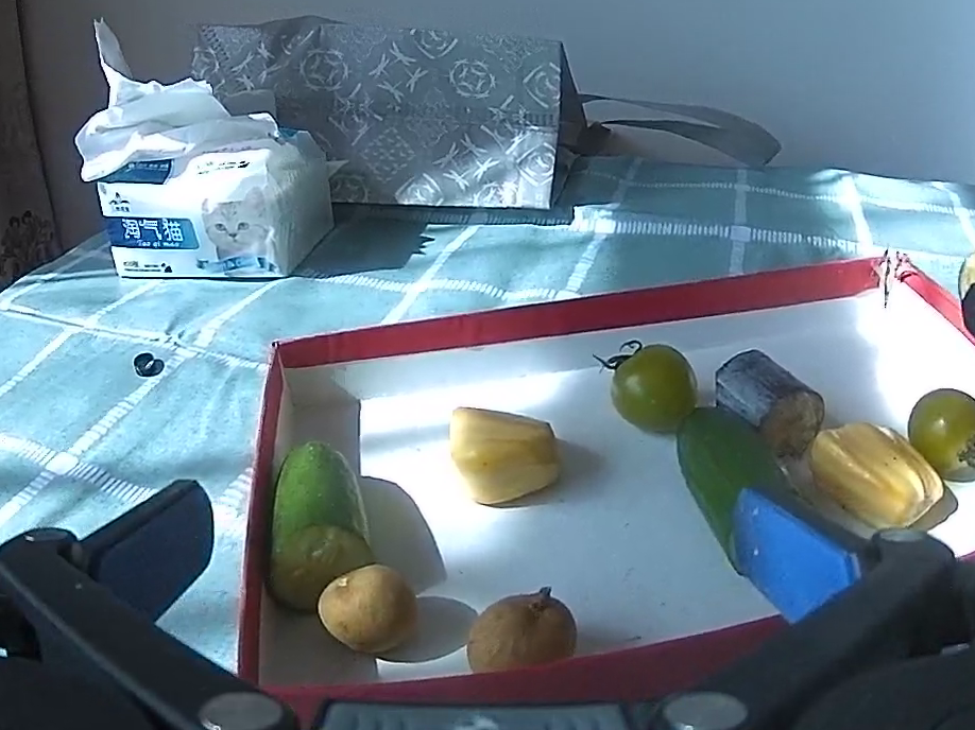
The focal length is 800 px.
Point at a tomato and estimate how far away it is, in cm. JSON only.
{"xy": [951, 423], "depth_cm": 26.2}
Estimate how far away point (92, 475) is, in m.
0.31
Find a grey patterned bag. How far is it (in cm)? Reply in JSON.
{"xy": [431, 117], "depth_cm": 55.5}
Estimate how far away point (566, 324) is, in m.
0.36
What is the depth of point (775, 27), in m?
0.72
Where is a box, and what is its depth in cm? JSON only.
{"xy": [614, 538], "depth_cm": 26.4}
